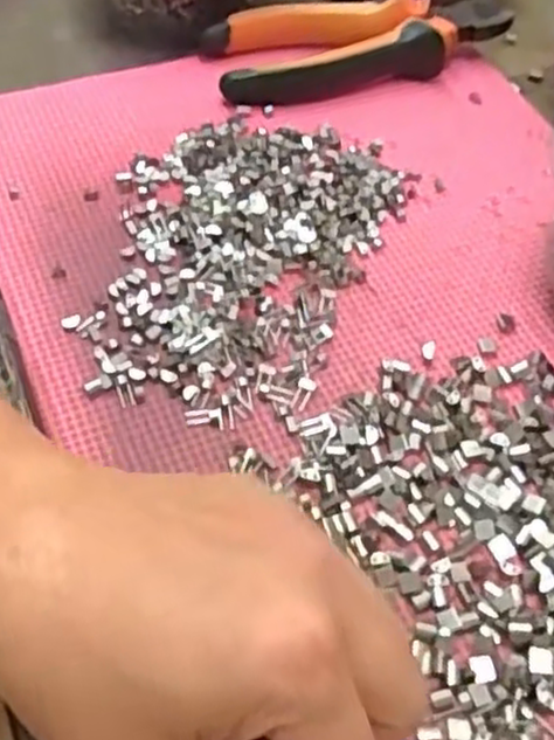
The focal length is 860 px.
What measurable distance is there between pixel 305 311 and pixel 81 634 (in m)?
0.182

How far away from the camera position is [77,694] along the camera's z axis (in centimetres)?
17.9

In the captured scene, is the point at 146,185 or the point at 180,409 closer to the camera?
the point at 180,409

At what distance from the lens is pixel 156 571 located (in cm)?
18.7

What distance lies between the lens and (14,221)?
0.348 meters

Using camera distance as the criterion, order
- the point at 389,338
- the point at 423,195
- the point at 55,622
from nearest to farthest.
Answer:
the point at 55,622 < the point at 389,338 < the point at 423,195

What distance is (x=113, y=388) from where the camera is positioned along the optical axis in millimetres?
304

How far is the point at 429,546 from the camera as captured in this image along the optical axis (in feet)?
0.927

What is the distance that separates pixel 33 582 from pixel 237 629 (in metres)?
0.045

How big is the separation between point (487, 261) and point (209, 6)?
0.637 ft

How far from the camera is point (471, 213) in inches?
14.96

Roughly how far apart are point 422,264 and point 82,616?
0.227 meters

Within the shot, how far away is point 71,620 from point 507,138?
0.318 meters

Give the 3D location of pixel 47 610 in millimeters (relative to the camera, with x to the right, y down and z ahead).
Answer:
(-49, 51, 179)

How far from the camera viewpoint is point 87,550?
0.188m

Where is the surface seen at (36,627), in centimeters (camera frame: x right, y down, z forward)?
(-5.1, 5.5, 17.9)

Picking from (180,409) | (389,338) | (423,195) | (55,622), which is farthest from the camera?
(423,195)

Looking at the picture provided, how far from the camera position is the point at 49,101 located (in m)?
0.397

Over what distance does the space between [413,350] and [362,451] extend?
0.052m

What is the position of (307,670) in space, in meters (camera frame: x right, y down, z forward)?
(0.006, 0.062, 0.180)

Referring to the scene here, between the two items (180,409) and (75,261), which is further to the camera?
(75,261)

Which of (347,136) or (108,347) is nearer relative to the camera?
(108,347)

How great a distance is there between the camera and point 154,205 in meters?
0.357
